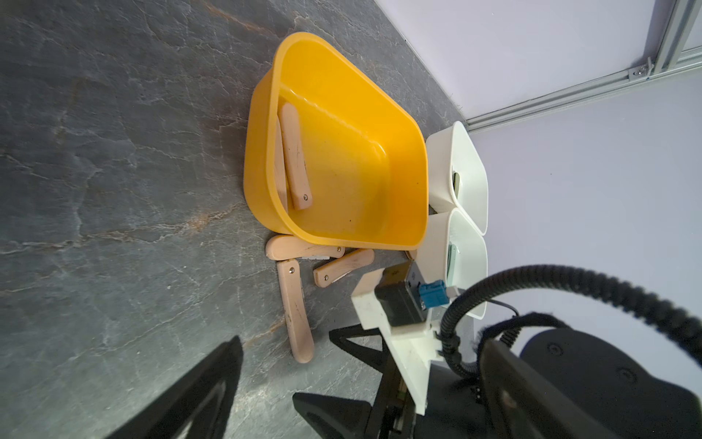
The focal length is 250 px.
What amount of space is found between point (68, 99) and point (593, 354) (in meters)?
0.301

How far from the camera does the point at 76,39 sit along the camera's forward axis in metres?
0.148

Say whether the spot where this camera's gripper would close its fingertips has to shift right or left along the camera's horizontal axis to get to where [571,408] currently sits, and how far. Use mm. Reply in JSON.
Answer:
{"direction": "right", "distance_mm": 56}

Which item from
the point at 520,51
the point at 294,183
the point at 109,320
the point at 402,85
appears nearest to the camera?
the point at 109,320

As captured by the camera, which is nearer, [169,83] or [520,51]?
[169,83]

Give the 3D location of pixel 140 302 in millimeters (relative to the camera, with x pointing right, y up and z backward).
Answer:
(-141, -54, -163)

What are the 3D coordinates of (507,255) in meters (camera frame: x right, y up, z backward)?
(0.438, -0.104, -0.702)

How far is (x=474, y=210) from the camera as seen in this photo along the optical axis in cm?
60.4

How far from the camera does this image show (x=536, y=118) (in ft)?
2.309

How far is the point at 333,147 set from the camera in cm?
30.8

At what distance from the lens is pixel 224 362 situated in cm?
8.5

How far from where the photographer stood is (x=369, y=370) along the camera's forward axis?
0.331m

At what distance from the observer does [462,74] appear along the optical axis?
60.8cm

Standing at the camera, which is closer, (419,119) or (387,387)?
(387,387)

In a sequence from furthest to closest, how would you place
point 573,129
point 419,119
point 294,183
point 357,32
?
point 573,129 → point 419,119 → point 357,32 → point 294,183

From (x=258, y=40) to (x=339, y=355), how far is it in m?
0.327

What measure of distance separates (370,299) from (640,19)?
0.732m

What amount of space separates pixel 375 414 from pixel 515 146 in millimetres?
798

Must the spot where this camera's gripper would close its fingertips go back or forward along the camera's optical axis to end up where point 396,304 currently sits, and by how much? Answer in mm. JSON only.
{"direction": "forward", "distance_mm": 59}

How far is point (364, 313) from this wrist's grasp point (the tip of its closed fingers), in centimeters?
6.9

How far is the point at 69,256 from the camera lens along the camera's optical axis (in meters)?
0.141

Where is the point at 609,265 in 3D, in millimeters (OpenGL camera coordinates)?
(592, -107, -569)

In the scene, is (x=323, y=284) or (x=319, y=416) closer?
(x=319, y=416)

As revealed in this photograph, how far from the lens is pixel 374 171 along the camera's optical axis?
1.209 ft

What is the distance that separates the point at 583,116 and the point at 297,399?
33.97 inches

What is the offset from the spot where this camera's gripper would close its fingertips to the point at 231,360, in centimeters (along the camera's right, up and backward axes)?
(-4.5, 0.1, 0.5)

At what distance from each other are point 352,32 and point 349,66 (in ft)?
0.512
